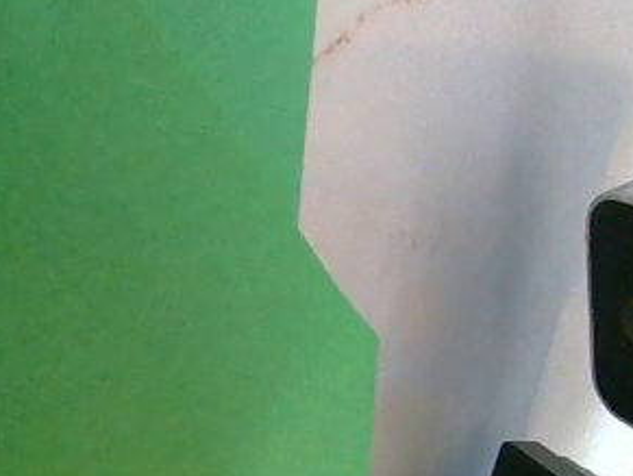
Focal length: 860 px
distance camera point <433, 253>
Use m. 0.144
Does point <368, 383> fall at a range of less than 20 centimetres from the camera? yes
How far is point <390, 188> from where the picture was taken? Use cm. 12.5
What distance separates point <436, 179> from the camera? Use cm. 13.8
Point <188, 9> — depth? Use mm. 80
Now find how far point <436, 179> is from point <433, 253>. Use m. 0.013
